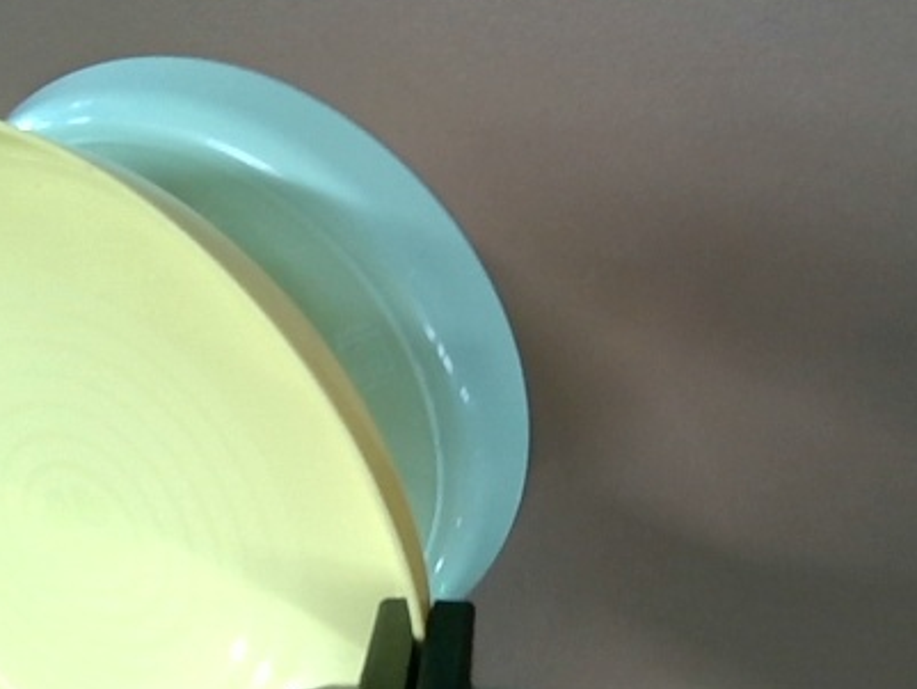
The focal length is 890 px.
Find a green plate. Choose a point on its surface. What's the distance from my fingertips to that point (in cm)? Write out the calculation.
Where the fingertips would meet: pixel (432, 658), depth: about 16.4 cm
Green plate: pixel (408, 346), depth: about 21.0 cm
Forward = object depth - fingertip depth = 21.0 - 16.4 = 4.6 cm
Right of the fingertips: about -0.9 cm
Down from the fingertips: about -5.7 cm
Straight-line distance = sqrt(forward^2 + right^2 + down^2) = sqrt(4.6^2 + (-0.9)^2 + (-5.7)^2) = 7.4 cm
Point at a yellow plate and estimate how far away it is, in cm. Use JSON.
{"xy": [51, 493], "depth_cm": 18.8}
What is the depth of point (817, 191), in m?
0.181
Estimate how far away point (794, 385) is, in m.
0.198
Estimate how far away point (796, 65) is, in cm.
17.4
